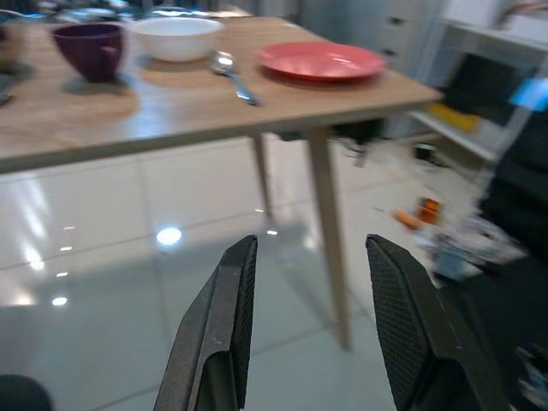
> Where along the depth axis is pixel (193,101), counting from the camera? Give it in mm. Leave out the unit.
472
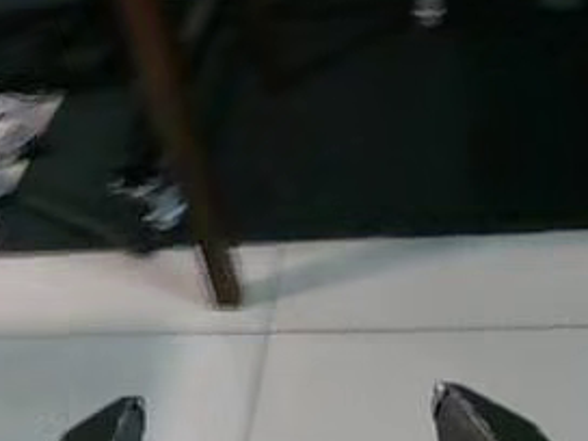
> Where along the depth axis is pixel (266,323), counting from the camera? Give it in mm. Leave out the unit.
1208
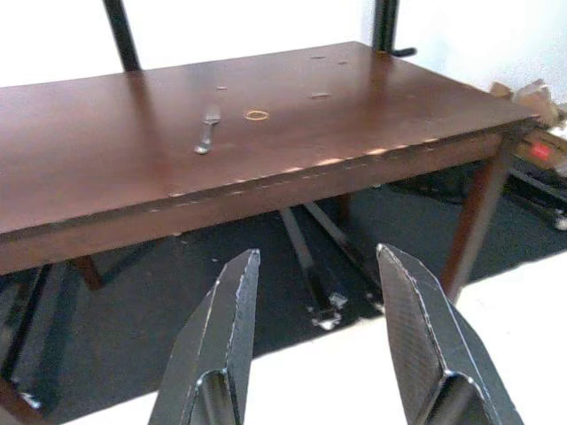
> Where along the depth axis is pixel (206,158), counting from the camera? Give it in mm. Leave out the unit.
536
